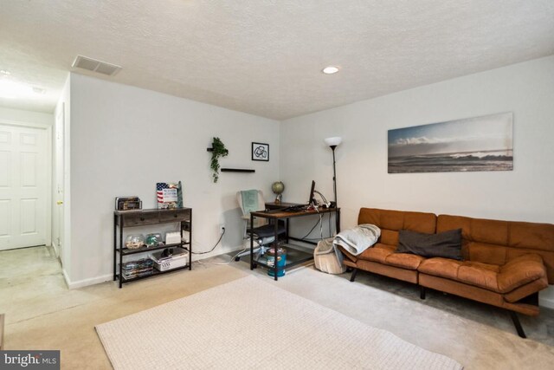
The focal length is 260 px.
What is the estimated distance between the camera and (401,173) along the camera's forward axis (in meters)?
3.44

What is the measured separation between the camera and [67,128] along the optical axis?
3012mm

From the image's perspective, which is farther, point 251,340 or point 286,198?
point 286,198

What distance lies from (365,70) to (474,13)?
41.5 inches

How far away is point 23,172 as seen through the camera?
438 centimetres

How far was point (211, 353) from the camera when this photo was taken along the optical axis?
1792mm

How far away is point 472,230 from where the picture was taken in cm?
272

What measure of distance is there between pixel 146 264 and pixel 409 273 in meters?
3.00

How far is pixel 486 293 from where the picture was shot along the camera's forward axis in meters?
2.15

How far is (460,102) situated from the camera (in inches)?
116

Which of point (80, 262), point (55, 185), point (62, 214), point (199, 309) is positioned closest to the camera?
point (199, 309)

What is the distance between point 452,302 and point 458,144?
172 centimetres

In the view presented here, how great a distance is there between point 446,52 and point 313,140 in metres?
2.39

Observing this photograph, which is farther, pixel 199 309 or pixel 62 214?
pixel 62 214

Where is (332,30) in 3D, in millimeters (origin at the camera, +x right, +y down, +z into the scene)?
(441, -1217, 2029)

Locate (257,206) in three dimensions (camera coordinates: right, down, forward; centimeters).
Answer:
(-32, 35, 421)

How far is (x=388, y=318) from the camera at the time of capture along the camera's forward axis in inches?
89.4

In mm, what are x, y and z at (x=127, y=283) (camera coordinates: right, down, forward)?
(-1735, 1147, 2986)

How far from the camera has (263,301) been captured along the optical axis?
2.56m

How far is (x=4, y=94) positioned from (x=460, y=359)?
580 cm

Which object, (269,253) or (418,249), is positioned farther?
(269,253)

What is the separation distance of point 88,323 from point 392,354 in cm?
242

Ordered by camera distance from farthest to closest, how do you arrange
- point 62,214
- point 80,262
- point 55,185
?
point 55,185
point 62,214
point 80,262
